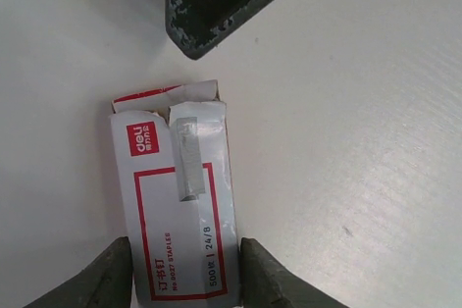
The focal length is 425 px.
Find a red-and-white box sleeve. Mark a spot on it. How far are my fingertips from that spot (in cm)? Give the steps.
Where the fingertips would meet: pixel (186, 249), depth ~ 14.9 cm
Red-and-white box sleeve: pixel (180, 220), depth ~ 13.4 cm
Forward = object depth - fingertip depth = 13.4 - 14.9 = -1.5 cm
Right of the fingertips ~ -0.2 cm
Down from the fingertips ~ -1.1 cm
Total distance = sqrt(forward**2 + right**2 + down**2) = sqrt((-1.5)**2 + (-0.2)**2 + (-1.1)**2) = 1.9 cm
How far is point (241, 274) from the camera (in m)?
0.138
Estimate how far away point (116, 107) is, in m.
0.141
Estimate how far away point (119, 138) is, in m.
0.136
